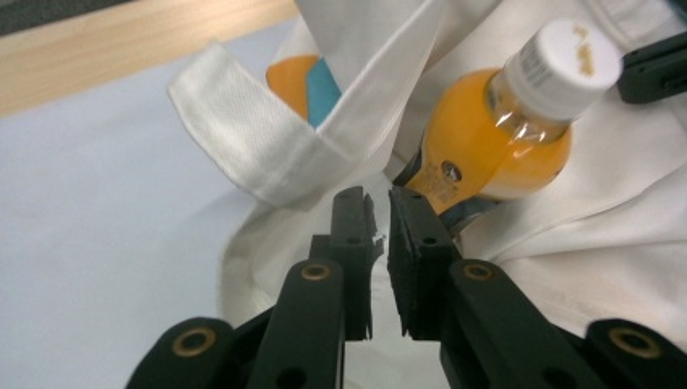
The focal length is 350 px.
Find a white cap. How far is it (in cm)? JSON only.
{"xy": [564, 68], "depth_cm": 10.9}
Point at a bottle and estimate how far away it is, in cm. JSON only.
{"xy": [494, 149], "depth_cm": 13.6}
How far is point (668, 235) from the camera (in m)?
0.189
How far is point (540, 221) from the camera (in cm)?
20.2
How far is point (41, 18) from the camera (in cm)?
103.7
